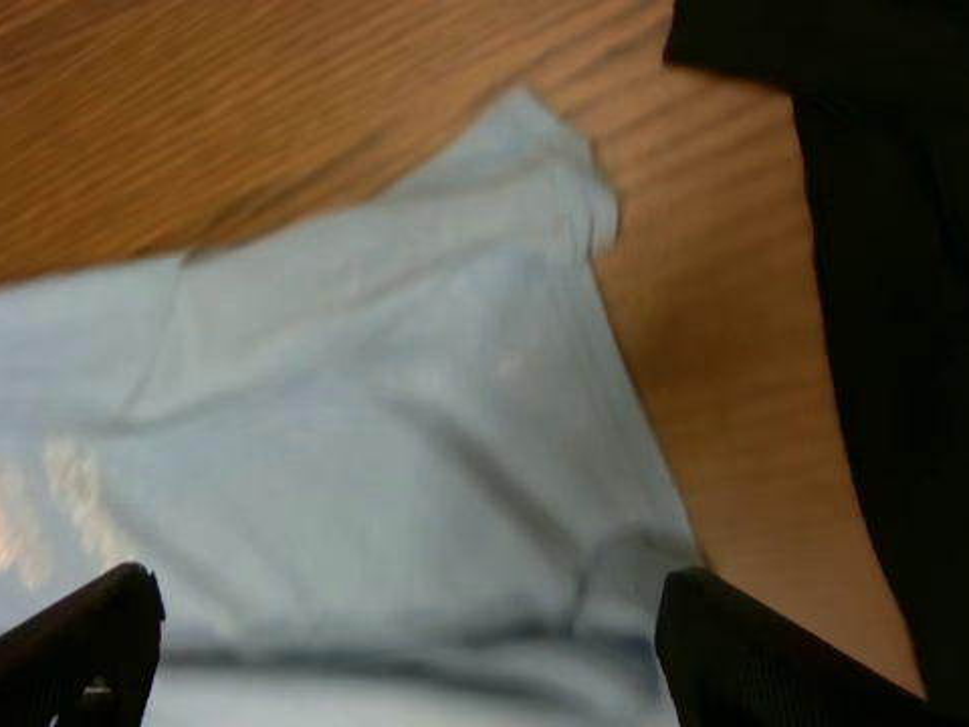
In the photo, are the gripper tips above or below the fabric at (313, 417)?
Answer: below
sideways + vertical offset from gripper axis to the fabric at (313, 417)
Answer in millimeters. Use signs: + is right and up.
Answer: [-38, -55]
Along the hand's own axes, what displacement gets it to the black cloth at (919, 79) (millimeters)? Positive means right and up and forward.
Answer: [139, 67, 123]
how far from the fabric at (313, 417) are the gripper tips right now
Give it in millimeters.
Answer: 167
